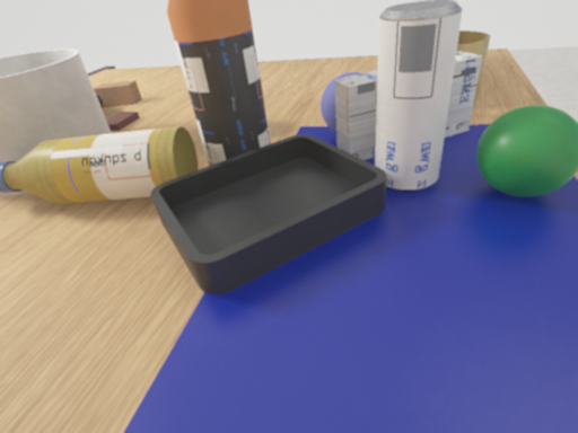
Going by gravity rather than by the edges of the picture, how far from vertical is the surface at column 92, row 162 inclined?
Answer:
35°
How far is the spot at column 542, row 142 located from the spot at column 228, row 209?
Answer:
0.229 metres
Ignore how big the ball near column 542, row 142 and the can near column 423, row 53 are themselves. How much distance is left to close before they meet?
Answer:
0.025 metres
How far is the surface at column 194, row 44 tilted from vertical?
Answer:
0°
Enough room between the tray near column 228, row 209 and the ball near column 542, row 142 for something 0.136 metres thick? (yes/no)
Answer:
no
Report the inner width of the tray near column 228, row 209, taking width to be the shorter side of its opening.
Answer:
0.110 metres
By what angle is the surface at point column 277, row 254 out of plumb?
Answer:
0°
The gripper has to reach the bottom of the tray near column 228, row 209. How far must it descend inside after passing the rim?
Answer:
0.021 metres
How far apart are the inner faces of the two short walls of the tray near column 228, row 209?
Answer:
0.146 metres
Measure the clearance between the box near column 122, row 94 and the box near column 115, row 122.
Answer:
0.068 metres
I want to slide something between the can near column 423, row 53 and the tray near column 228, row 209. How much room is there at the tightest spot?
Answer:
0.012 metres
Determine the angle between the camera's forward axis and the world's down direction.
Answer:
55°
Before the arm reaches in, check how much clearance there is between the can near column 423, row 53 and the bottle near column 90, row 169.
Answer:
0.171 metres
